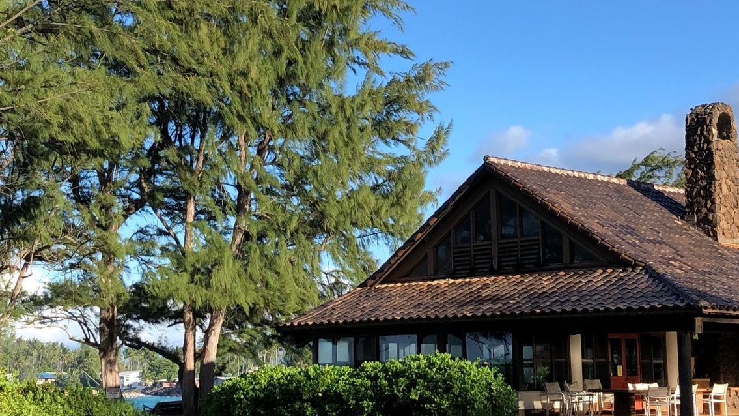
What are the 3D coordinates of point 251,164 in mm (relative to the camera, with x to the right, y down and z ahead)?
(-3623, -1331, 31215)

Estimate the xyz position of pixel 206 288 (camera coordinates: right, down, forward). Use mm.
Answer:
(-4770, 2347, 29634)

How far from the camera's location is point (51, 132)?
68.7ft

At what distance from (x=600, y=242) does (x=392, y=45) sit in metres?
13.5

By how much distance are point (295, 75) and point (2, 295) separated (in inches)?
418

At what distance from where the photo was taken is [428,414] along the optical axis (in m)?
19.4

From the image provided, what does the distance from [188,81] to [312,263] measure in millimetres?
7778

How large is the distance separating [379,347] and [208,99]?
8518mm

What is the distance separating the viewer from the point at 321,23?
31382 millimetres

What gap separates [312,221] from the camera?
107 ft

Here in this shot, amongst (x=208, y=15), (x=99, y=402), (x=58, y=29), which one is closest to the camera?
(x=99, y=402)

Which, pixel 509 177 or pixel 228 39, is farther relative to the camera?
pixel 228 39

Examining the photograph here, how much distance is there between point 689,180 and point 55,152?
16.0 m

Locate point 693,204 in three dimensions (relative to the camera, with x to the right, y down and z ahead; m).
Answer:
(8.23, -0.09, 25.72)

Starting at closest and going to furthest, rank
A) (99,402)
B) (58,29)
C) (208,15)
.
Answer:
(99,402) → (58,29) → (208,15)

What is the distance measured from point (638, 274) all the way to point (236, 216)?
1436 cm

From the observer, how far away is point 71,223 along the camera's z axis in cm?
2846

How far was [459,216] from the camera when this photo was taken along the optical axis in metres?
24.4

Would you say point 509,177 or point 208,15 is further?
point 208,15

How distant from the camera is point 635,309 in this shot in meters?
18.2

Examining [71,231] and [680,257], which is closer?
[680,257]

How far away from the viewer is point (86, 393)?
52.1 feet

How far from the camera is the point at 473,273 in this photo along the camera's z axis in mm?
24033
